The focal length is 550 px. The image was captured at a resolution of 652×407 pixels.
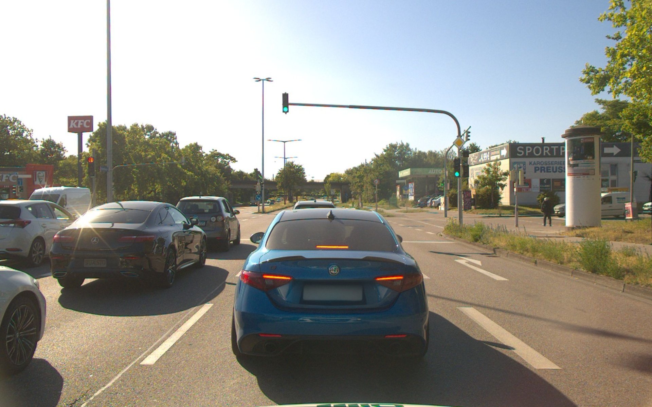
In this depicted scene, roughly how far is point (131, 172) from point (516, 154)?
4716cm

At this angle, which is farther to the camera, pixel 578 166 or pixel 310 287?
pixel 578 166

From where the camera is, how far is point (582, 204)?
22.5 m

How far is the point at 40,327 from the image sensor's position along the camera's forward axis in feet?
16.7

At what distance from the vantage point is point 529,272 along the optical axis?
1240 centimetres

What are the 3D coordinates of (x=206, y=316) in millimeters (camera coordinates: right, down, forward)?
(-1643, 1468, 7216)

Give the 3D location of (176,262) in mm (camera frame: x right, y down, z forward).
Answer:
(-2750, 1056, 9739)

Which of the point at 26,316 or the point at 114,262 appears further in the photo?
the point at 114,262

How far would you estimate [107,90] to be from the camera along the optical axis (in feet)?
83.7

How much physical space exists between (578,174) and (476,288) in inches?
589

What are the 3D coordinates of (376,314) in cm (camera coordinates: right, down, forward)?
(37, 90, 451)

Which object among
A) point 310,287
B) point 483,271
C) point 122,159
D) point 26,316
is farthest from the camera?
point 122,159

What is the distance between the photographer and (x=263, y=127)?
201 feet

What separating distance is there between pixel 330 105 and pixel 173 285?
1637 centimetres

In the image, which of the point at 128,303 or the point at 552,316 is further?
the point at 128,303

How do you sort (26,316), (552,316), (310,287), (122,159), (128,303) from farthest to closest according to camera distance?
(122,159), (128,303), (552,316), (26,316), (310,287)

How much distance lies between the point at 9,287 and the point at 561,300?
7837 mm

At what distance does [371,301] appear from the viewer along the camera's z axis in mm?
4616

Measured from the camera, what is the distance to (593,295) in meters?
9.28

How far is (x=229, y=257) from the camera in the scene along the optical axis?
47.8 feet

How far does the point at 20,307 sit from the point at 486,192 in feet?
175

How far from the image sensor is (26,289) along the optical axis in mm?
4797

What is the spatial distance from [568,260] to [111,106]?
21.0 m
